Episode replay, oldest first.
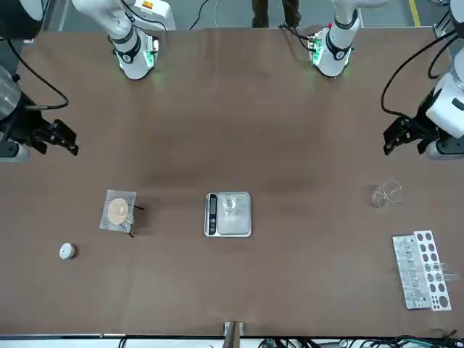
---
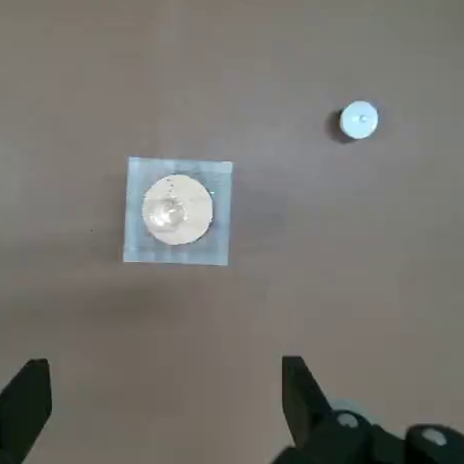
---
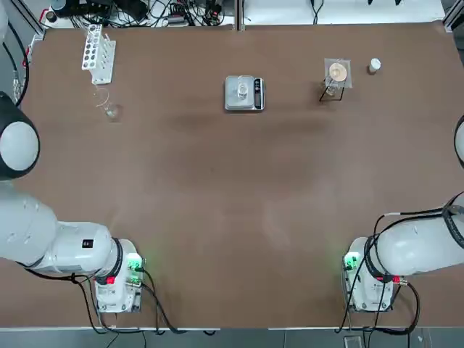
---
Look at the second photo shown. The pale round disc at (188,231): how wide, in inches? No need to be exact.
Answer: ~3 inches
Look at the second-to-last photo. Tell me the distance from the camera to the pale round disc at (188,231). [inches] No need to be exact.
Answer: ~18 inches
